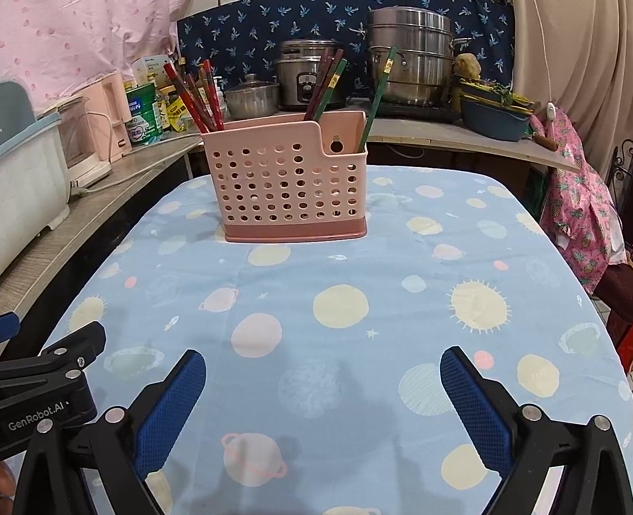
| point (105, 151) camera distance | 0.592 metres |
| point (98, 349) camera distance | 0.129 metres |
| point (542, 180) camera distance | 0.716 metres |
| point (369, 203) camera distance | 0.430 metres |
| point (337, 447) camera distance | 0.171 metres |
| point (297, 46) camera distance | 0.773 metres |
